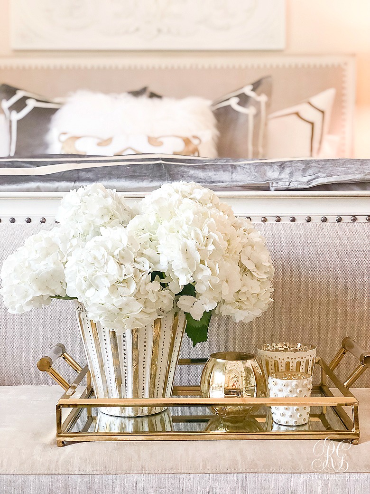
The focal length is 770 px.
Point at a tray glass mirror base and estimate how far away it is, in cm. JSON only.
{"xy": [201, 420], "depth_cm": 113.8}
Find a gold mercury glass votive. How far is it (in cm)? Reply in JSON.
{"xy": [232, 381], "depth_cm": 113.5}
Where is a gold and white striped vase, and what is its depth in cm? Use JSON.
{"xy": [133, 359], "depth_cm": 110.8}
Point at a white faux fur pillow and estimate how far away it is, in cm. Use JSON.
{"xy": [132, 126], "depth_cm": 290.7}
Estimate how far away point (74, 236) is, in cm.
110.5
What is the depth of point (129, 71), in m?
3.15
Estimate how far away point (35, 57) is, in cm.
314.4
